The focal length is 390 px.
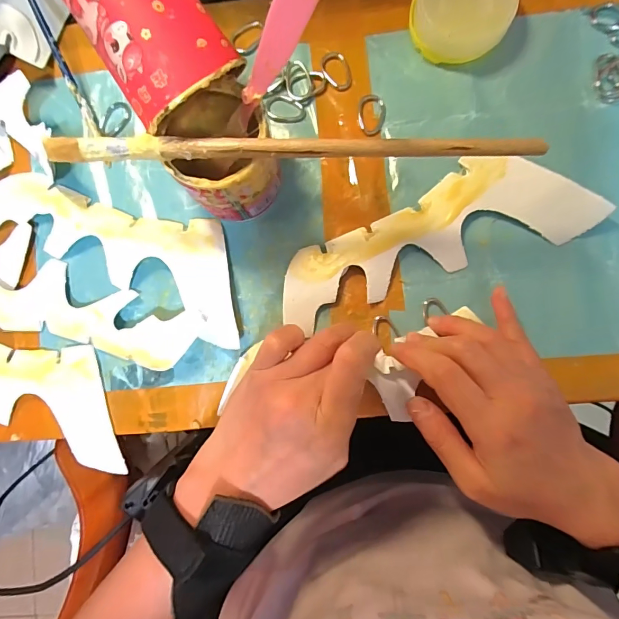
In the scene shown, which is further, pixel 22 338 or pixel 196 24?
pixel 22 338

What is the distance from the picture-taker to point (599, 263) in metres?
0.274

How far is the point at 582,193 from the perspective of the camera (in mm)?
259

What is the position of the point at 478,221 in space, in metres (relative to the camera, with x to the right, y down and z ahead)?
(0.119, -0.062, 0.278)

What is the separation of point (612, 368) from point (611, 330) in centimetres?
2.6

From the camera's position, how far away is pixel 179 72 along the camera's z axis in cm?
19.2

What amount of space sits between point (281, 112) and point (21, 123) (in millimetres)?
185

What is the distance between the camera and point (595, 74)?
0.908 feet

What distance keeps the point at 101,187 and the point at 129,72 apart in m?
0.124

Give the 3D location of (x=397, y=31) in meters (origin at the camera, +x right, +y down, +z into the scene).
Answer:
(0.064, -0.203, 0.288)

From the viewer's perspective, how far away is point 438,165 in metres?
0.280

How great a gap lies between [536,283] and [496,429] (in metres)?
0.118

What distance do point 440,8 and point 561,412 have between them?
271 mm

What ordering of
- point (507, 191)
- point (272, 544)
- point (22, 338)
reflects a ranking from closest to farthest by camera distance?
point (507, 191)
point (22, 338)
point (272, 544)

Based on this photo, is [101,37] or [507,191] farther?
[507,191]

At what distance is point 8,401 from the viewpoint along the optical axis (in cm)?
28.8

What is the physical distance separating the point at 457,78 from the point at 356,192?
10.9cm

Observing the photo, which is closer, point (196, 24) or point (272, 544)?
point (196, 24)

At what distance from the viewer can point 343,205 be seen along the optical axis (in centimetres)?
28.5

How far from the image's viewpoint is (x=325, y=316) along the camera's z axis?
0.930ft

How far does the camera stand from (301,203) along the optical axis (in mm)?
287

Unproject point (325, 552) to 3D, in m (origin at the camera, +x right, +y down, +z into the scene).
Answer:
(0.013, 0.189, 0.306)

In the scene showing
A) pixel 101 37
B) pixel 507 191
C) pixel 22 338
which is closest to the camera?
pixel 101 37
